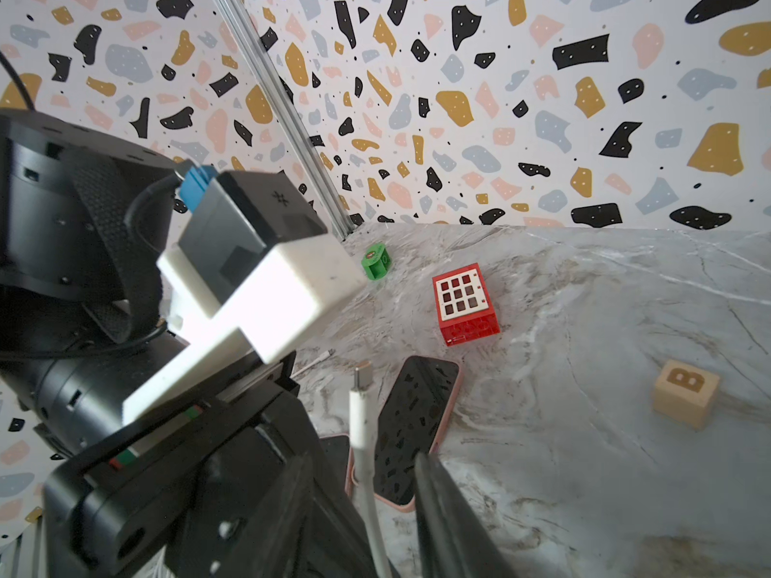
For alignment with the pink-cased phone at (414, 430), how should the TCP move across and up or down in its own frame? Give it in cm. The sideways and vertical offset from the gripper's axis to the pink-cased phone at (414, 430) is 4.8 cm to the right and 18.1 cm down.
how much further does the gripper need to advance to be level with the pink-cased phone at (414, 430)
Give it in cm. For the fingertips to be even with the pink-cased phone at (414, 430), the arm must advance 17.1 cm.
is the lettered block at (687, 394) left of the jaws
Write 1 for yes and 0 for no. 0
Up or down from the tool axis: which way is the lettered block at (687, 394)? To aim directly at the lettered block at (687, 394), the end effector must shift, in its own frame, down.
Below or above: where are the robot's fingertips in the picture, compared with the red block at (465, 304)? The robot's fingertips appear below the red block at (465, 304) in the picture.
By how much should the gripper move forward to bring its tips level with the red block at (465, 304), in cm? The approach depth from the fingertips to the red block at (465, 304) is about 27.7 cm.
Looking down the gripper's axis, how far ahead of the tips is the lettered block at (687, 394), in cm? The forward distance from the fingertips along the approach axis to the lettered block at (687, 394) is 11.6 cm.
